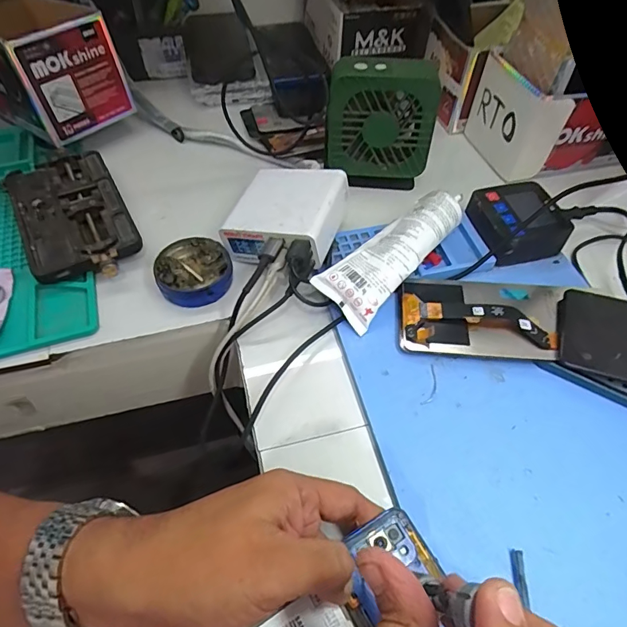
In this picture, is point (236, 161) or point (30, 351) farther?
point (236, 161)

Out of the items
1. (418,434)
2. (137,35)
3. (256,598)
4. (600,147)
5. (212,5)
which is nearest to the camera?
(256,598)

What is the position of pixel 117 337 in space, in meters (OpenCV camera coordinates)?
(-0.150, 0.018, 0.346)

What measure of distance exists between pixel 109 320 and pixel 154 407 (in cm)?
12.0

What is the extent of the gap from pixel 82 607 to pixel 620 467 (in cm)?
32.4

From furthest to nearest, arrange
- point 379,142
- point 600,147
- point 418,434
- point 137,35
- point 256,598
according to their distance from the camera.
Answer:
1. point 137,35
2. point 600,147
3. point 379,142
4. point 418,434
5. point 256,598

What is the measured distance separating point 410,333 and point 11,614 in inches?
11.21

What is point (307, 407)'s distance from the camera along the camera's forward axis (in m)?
0.324

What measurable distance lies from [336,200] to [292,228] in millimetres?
51

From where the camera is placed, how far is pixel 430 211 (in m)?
0.370

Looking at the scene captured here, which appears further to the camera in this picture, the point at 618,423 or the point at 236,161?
the point at 236,161

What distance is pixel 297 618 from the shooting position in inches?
9.00

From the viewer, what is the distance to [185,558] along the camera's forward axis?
0.665ft

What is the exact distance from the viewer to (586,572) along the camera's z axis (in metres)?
0.263

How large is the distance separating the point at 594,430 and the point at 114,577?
0.304m

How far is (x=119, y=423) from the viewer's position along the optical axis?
43.8 cm

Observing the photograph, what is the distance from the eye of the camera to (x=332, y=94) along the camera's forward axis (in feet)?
1.286

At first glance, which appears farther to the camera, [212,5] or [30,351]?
[212,5]

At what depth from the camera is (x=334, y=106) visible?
40.0cm

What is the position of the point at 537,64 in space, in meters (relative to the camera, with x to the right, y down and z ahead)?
(0.204, -0.227, 0.412)

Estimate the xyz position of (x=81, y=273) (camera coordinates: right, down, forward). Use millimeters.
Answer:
(-191, -33, 373)

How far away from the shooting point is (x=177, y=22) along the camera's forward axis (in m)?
0.539

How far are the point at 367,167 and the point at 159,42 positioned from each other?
31.2 centimetres
